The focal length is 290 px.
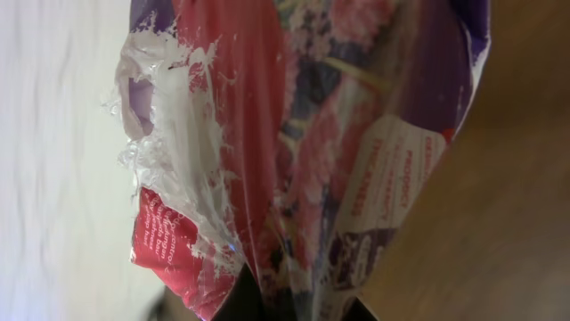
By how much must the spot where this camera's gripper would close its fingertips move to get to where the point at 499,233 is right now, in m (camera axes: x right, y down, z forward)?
(0.111, 0.003, 0.051)

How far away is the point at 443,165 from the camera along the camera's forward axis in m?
0.160

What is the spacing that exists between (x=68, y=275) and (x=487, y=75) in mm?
402

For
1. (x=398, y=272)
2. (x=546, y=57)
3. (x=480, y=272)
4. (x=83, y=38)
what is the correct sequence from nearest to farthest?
1. (x=546, y=57)
2. (x=480, y=272)
3. (x=398, y=272)
4. (x=83, y=38)

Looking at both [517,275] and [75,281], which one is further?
[75,281]

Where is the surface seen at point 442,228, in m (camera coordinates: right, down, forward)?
(0.091, 0.039, 0.164)

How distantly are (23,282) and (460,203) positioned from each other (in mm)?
374

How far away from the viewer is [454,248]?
16.0 cm

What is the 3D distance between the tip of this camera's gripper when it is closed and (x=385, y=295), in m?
0.129

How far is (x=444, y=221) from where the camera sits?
0.162 meters

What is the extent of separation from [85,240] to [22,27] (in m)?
0.205

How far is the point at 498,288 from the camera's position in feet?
0.486

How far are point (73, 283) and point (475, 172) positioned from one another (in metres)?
0.388

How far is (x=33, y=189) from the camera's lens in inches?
9.43

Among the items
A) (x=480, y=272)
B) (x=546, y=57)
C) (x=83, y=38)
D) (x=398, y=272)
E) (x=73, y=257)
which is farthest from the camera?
(x=73, y=257)

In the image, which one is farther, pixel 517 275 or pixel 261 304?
pixel 517 275

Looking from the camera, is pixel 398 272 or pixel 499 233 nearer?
pixel 499 233

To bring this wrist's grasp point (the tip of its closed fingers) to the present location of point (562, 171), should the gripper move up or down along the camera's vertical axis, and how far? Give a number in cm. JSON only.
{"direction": "up", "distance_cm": 2.9}

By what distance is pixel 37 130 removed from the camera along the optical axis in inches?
8.74

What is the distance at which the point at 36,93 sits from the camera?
0.692 ft

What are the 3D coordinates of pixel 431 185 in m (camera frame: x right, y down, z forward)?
(0.086, 0.015, 0.165)

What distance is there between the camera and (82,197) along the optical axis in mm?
273

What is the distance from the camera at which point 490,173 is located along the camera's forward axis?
0.480ft

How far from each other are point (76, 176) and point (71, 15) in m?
0.136

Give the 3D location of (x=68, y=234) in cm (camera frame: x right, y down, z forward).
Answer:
(-21.0, 7.3, 28.0)

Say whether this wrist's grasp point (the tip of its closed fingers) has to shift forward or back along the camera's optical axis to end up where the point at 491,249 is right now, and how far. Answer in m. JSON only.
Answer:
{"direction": "forward", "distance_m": 0.054}

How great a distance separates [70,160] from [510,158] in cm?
31.6
